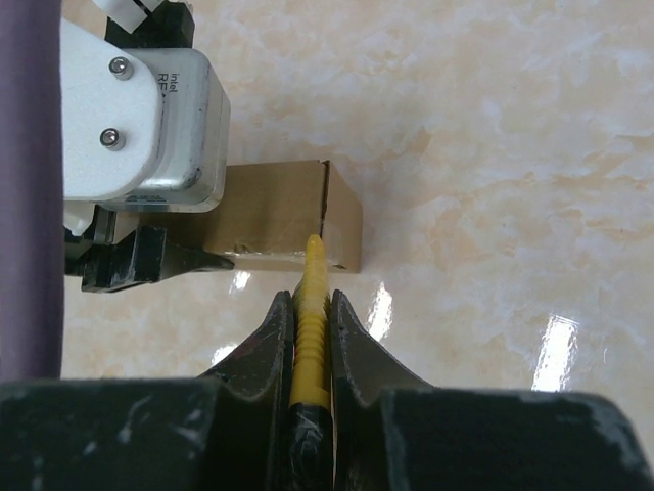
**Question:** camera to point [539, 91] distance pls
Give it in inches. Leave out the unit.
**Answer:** 10.7

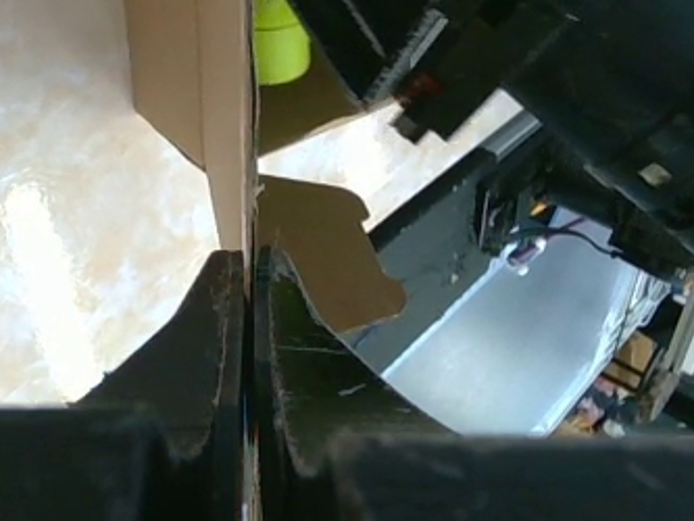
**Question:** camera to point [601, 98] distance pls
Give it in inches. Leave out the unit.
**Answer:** 7.7

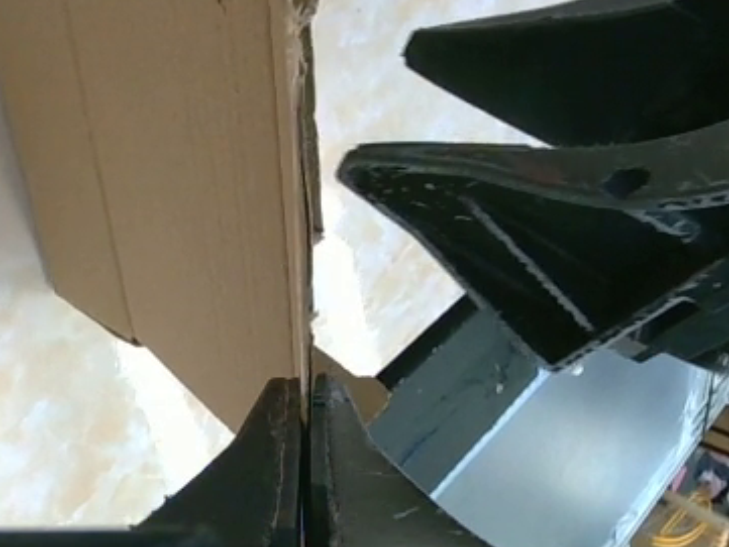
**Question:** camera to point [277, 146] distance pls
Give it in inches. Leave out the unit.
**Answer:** 5.6

